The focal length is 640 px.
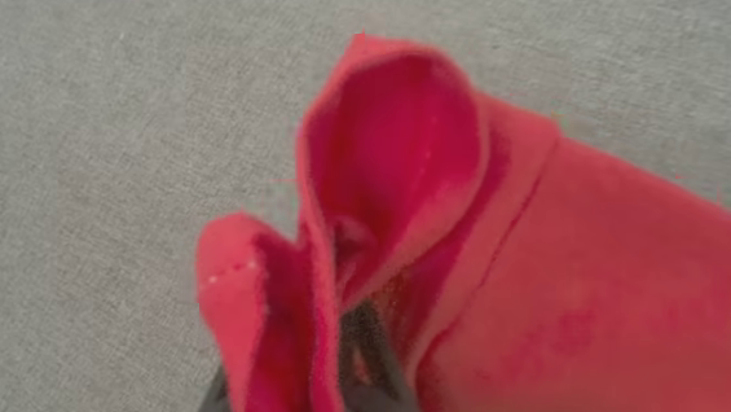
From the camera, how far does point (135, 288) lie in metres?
0.214

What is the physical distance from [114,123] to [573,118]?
0.552 ft

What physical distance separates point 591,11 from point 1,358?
0.239 metres

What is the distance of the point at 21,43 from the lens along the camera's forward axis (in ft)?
0.913

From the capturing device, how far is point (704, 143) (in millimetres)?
193

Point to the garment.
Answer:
[381, 165]

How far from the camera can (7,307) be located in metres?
0.225

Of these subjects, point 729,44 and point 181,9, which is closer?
point 729,44

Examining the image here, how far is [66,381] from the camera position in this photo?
0.684ft

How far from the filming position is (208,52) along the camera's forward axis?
24.7cm

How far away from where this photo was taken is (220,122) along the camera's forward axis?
232mm

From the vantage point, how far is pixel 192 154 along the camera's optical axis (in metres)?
0.229

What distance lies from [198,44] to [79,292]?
0.106 meters

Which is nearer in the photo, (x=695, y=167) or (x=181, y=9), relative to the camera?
(x=695, y=167)

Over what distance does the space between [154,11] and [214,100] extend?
0.062 m

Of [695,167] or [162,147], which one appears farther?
[162,147]

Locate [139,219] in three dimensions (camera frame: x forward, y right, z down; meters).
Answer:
(0.224, -0.082, 0.005)

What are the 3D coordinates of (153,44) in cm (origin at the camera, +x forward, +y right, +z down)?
(25.6, -8.8, -6.7)
